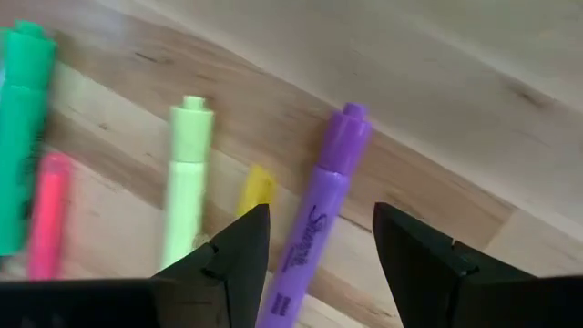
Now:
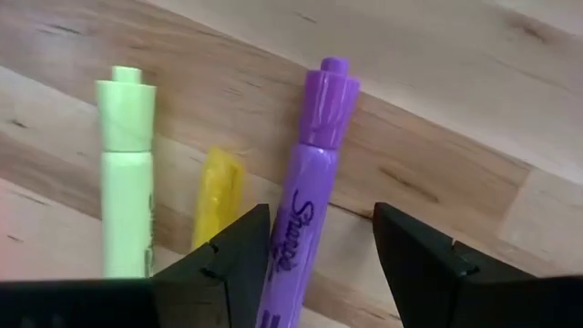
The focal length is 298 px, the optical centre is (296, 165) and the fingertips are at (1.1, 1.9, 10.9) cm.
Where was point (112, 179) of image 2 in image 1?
[175, 182]
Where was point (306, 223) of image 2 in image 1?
[319, 230]
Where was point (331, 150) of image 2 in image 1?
[344, 175]
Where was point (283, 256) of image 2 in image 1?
[298, 254]
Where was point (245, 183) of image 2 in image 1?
[275, 194]
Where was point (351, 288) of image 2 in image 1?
[352, 286]
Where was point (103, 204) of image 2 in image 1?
[165, 199]
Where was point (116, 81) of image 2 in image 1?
[186, 109]
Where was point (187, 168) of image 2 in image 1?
[232, 176]
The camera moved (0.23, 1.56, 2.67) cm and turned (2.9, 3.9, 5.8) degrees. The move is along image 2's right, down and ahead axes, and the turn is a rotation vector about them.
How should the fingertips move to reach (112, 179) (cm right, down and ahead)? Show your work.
In image 1: (175, 182)
Lens distortion: small
Corrected for the turn = (175, 182) rotated by (-2.9, -3.9, -5.8) degrees = (153, 212)
Disparity in x = 153 - 112 = 41 px
Pixels from centre = 153 - 296 = -143 px
Depth = (focal length * move right - pixels from centre * move ahead) / disparity = (298 * 0.23 - (-143) * 2.67) / 41 = (68.54 - (-381.81)) / 41 = 450.35 / 41 = 11.0 cm
Right of the camera = (x - centre x) * depth / focal length = (112 - 296) * 11.0 / 298 = -6.8 cm
Down from the camera = (y - centre y) * depth / focal length = (179 - 165) * 11.0 / 298 = 0.5 cm
From the fingertips = (right, down, depth) - fingertips = (-6.8, 0.5, 11.0) - (1.1, 1.9, 10.9) = (-7.9, -1.4, 0.1) cm
Between the fingers? no
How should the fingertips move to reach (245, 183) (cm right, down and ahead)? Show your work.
In image 1: (275, 194)
Lens distortion: small
Corrected for the turn = (275, 194) rotated by (-2.9, -3.9, -5.8) degrees = (258, 213)
Disparity in y = 213 - 183 = 30 px
Pixels from centre = 213 - 165 = 48 px
Depth = (focal length * move down - pixels from centre * move ahead) / disparity = (298 * 1.56 - 48 * 2.67) / 30 = (464.88 - 128.16) / 30 = 336.72 / 30 = 11.2 cm
Right of the camera = (x - centre x) * depth / focal length = (245 - 296) * 11.2 / 298 = -1.9 cm
Down from the camera = (y - centre y) * depth / focal length = (183 - 165) * 11.2 / 298 = 0.7 cm
From the fingertips = (right, down, depth) - fingertips = (-1.9, 0.7, 11.2) - (1.1, 1.9, 10.9) = (-3.0, -1.2, 0.3) cm
Between the fingers? maybe
